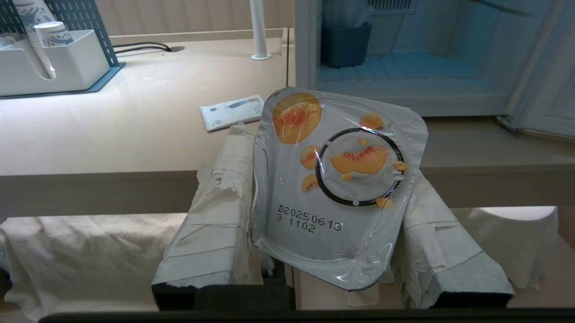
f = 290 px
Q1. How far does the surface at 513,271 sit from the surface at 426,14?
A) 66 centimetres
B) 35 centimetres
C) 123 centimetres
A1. A) 66 centimetres

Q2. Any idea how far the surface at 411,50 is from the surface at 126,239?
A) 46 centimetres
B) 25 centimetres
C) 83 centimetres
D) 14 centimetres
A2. C) 83 centimetres

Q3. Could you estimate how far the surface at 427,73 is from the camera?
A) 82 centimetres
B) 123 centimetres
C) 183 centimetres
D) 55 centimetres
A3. D) 55 centimetres

